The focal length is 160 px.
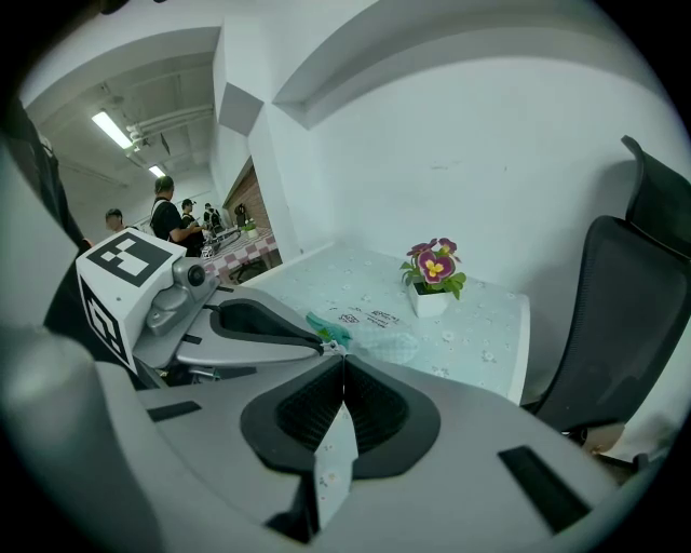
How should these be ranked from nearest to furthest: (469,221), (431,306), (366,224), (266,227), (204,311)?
(204,311) → (431,306) → (469,221) → (366,224) → (266,227)

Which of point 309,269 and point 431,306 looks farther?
point 309,269

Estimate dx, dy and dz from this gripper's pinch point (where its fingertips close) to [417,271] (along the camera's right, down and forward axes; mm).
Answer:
(138, -59, 176)

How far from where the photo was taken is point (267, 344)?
10.3cm

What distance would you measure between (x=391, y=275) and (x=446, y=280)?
22.2 cm

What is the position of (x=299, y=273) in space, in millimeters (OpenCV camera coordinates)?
(-164, -5, 571)

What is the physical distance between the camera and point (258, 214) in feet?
6.071

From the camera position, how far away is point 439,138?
321 mm

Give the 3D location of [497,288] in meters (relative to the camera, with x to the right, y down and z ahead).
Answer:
(0.392, 0.036, 0.330)

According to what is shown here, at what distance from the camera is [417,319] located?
312 mm

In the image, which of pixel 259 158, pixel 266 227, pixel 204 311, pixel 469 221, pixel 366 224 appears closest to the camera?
pixel 204 311

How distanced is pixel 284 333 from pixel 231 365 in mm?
50

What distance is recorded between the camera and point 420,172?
0.408m

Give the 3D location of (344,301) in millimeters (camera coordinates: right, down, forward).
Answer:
(-1, 66, 399)

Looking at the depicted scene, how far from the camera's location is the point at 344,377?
9.9 centimetres

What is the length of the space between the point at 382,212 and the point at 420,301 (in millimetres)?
408

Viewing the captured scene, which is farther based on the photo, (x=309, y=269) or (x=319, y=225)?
(x=319, y=225)

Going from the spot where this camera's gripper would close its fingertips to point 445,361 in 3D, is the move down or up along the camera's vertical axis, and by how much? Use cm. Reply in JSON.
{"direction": "down", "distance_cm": 8.8}

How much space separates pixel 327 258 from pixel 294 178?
41.6 cm

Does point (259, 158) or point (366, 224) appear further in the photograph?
point (259, 158)

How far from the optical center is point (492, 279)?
37.5 cm

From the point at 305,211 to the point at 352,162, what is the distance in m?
0.321

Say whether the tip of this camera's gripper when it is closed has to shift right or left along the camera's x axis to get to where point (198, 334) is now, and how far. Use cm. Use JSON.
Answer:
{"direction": "left", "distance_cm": 9.6}

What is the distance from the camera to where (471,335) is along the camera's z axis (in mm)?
249

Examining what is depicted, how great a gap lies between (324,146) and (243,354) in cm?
81.8

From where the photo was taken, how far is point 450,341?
0.250 m

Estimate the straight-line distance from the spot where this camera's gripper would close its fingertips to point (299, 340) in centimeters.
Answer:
2.9
